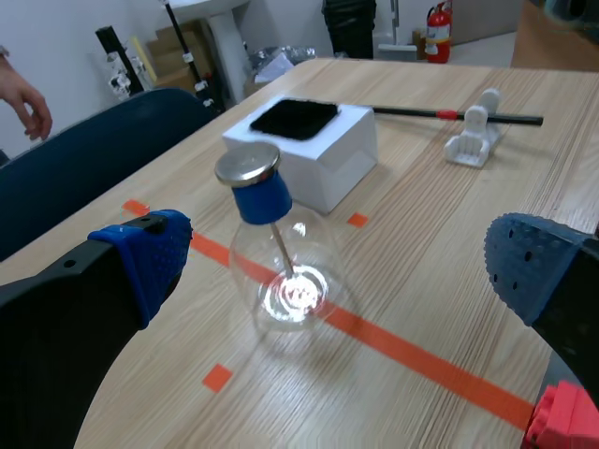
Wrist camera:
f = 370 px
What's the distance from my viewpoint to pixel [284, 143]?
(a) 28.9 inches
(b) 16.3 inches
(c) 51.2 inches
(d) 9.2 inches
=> (b) 16.3 inches
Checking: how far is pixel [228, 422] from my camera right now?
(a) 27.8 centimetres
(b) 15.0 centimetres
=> (a) 27.8 centimetres
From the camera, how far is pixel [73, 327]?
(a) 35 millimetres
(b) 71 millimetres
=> (b) 71 millimetres
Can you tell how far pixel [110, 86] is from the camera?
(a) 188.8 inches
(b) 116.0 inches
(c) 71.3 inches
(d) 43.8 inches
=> (c) 71.3 inches
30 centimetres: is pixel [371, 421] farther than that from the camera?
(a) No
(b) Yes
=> (a) No
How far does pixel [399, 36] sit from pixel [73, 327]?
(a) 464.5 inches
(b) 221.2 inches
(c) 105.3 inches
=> (c) 105.3 inches
